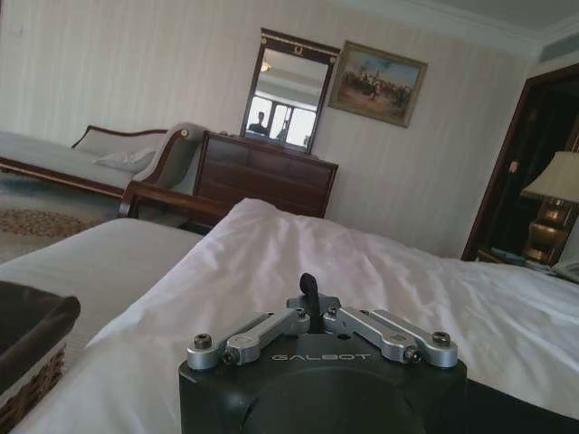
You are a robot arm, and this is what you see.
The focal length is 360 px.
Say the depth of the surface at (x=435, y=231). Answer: around 3.62 m
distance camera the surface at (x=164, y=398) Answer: around 0.34 m
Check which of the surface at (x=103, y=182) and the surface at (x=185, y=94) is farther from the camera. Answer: the surface at (x=185, y=94)
